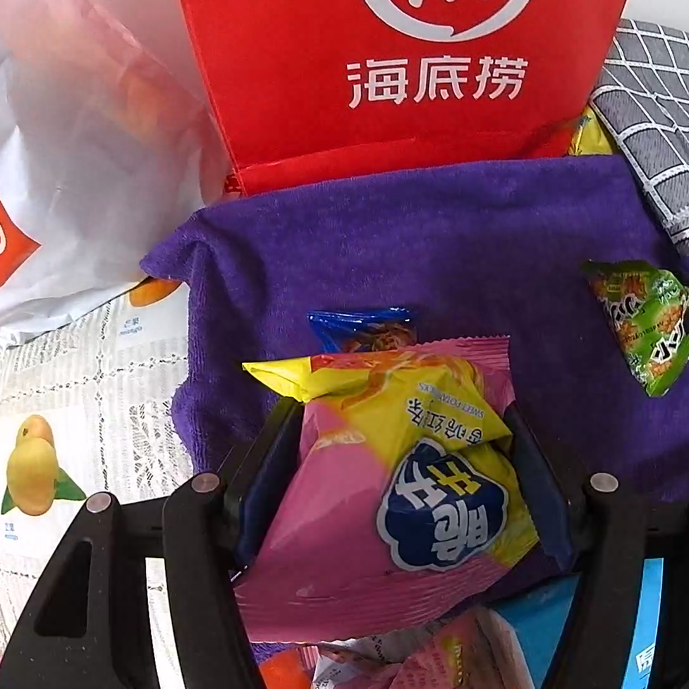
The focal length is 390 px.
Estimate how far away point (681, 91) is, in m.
0.263
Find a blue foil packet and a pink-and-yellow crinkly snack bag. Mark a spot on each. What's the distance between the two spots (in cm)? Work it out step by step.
Blue foil packet: pixel (363, 330), depth ≈ 18.4 cm
Pink-and-yellow crinkly snack bag: pixel (401, 513), depth ≈ 7.3 cm
Offset in the image plane ≈ 3.7 cm
Depth offset = 18.4 - 7.3 = 11.1 cm
Straight-line distance = √(offset in the image plane² + depth offset²) = √(3.7² + 11.1²) = 11.7 cm
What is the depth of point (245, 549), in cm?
6.2
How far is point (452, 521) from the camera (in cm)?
7.8
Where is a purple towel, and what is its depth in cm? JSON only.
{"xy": [485, 245], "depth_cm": 22.7}
